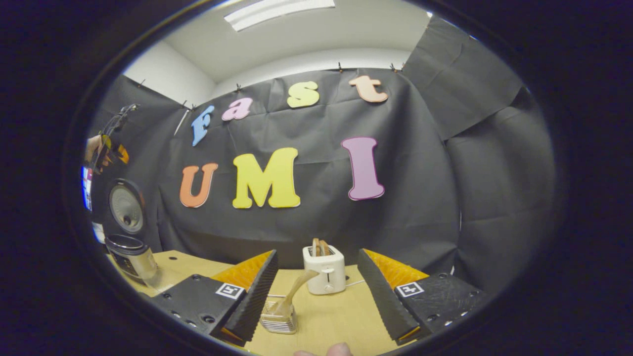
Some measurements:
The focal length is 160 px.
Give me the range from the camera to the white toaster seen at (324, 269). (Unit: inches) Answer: 17
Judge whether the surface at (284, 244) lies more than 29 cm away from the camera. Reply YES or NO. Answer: YES.
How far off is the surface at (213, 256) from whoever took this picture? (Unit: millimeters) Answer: 714
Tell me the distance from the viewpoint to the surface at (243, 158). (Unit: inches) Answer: 32
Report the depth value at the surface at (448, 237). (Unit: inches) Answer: 22
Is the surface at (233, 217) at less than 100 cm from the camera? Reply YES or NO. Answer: YES.
